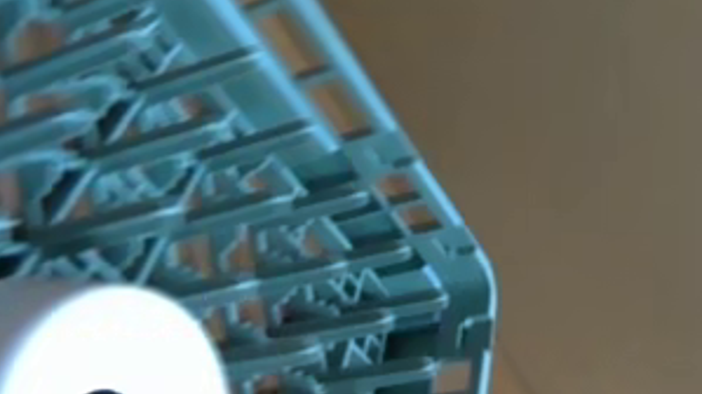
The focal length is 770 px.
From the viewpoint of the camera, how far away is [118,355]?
11.47 inches

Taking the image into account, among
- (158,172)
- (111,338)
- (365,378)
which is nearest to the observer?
(111,338)

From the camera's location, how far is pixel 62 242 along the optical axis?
365 mm

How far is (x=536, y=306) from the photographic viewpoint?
756 millimetres

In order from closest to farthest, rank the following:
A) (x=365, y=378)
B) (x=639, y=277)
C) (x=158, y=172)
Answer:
(x=158, y=172), (x=365, y=378), (x=639, y=277)

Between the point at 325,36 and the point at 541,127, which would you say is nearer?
the point at 325,36

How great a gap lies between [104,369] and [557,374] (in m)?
0.643

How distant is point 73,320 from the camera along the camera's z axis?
0.281 metres

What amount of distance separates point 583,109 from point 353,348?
0.250 m

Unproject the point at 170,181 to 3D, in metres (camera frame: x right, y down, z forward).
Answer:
(-0.096, -0.009, 0.447)

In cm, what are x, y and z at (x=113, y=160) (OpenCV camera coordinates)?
(-11.3, -1.8, 40.2)

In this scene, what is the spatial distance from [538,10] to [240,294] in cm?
28.1

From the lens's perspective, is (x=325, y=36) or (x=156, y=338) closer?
(x=156, y=338)

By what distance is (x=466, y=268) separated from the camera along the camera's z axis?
0.562 m

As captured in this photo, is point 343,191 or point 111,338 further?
point 343,191

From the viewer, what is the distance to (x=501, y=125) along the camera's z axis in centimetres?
61.2

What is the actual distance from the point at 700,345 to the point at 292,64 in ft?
1.711

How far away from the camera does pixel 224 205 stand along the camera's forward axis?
454mm

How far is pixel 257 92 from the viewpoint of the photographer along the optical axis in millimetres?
480

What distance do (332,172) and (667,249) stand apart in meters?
0.330

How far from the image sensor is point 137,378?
0.970ft

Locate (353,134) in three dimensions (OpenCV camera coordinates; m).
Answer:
(0.003, -0.040, 0.497)

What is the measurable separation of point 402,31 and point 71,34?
24.9cm
